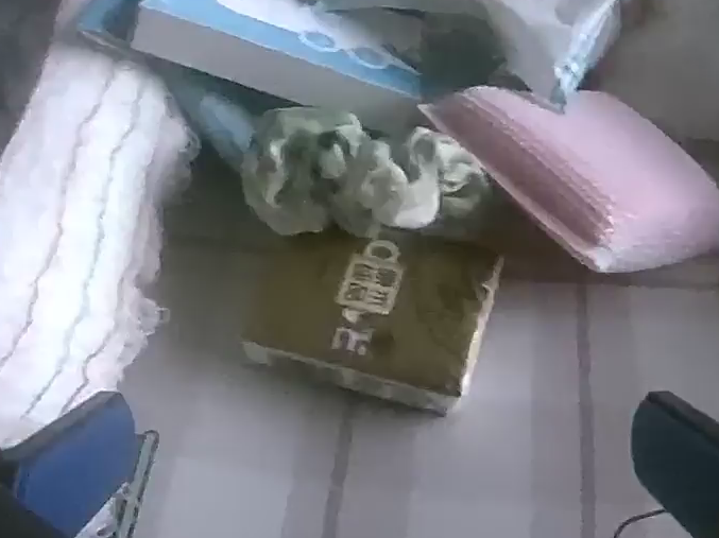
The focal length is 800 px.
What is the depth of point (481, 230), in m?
0.264
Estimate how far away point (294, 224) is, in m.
0.257
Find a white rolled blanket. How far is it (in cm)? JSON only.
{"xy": [56, 235], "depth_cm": 23.5}
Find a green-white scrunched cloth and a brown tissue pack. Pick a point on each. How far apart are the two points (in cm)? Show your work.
Green-white scrunched cloth: at (364, 171), depth ≈ 24.0 cm
Brown tissue pack: at (376, 314), depth ≈ 24.9 cm
Difference in the image plane ≈ 4.5 cm
Depth difference = 24.9 - 24.0 = 0.9 cm
Total distance = sqrt(difference in the image plane^2 + depth difference^2) = sqrt(4.5^2 + 0.9^2) = 4.6 cm
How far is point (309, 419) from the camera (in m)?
0.254
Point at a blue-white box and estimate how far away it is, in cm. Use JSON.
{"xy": [269, 33], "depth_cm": 28.9}
